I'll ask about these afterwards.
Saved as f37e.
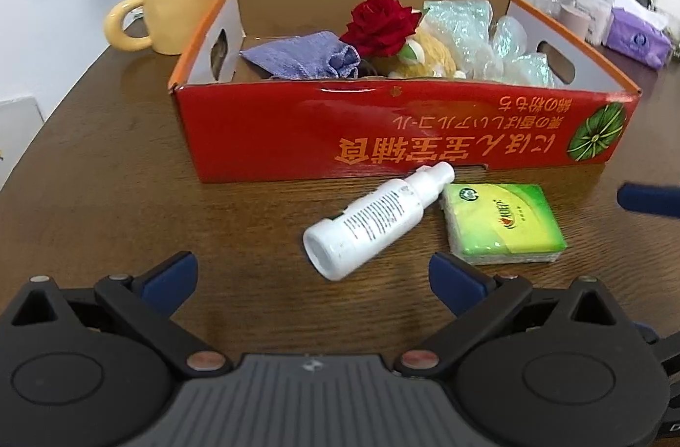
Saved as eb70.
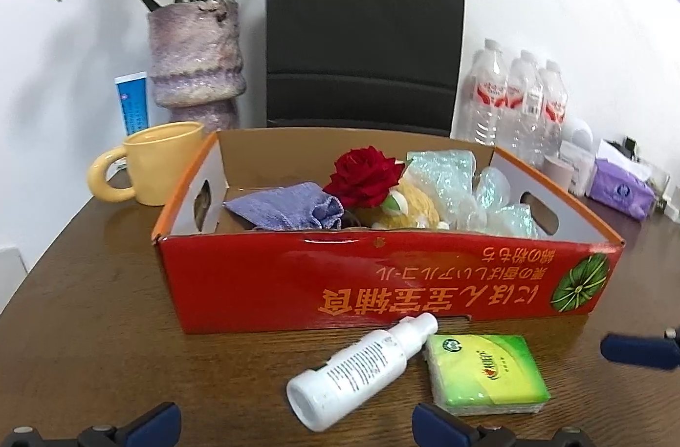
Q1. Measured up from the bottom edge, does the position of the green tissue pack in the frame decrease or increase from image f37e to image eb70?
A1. decrease

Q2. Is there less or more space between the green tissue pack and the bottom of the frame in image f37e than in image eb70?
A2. more

